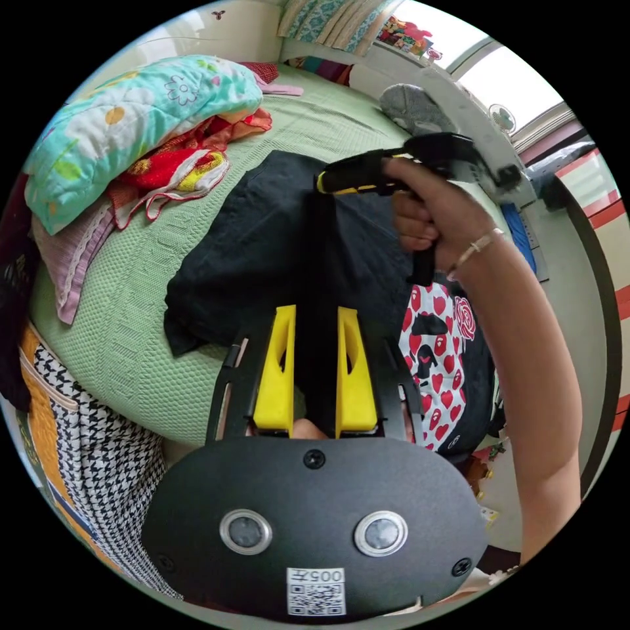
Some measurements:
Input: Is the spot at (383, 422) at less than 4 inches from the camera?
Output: Yes.
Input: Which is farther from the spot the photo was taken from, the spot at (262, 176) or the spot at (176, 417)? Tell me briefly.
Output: The spot at (262, 176) is further away.
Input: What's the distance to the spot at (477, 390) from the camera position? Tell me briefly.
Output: Approximately 12.9 inches.
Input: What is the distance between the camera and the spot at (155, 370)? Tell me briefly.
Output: The depth is 6.4 inches.
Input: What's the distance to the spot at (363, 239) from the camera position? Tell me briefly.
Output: The camera is 10.0 inches from the spot at (363, 239).
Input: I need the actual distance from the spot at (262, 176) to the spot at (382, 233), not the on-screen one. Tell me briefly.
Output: The distance is about 8.0 inches.
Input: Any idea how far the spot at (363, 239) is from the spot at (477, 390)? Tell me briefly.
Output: 17.2 inches
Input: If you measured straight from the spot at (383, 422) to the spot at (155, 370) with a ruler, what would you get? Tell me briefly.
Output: About 9.5 inches, straight-line.
